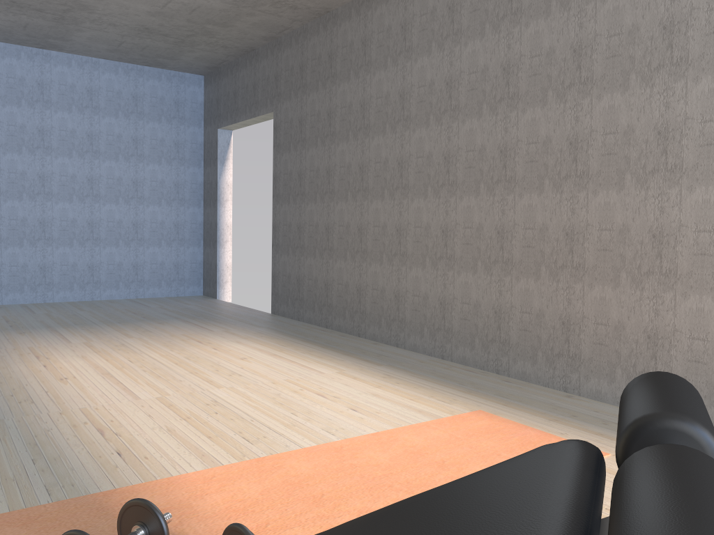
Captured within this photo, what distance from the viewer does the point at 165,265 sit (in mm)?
7613

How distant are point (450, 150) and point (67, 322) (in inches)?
147

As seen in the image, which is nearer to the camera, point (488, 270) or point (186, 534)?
point (186, 534)

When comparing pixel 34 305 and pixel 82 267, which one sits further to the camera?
pixel 82 267

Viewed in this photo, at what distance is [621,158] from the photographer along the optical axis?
3.16 m

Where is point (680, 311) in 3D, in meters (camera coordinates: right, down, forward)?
(1.53, 0.21, 2.93)

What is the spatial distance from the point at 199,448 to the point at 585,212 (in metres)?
2.30

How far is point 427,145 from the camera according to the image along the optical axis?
4364 mm

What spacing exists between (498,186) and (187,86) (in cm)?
512

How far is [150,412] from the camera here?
2.94 m

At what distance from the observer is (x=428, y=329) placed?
14.4 ft

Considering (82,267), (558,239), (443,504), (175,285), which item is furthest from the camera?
(175,285)

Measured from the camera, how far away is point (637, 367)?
10.2ft

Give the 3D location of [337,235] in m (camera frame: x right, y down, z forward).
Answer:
(-0.17, -0.28, 5.33)

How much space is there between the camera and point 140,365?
3.92 m

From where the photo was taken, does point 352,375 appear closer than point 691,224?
No

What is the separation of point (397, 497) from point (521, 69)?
8.73 ft

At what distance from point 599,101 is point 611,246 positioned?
0.77 m

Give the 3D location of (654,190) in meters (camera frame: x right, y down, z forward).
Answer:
(1.45, -0.38, 3.02)

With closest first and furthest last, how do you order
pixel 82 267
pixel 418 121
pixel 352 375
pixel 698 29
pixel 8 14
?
pixel 698 29, pixel 352 375, pixel 418 121, pixel 8 14, pixel 82 267

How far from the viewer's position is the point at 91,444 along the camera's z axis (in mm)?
2505

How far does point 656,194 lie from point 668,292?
481 mm

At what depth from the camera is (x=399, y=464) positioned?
7.71 ft
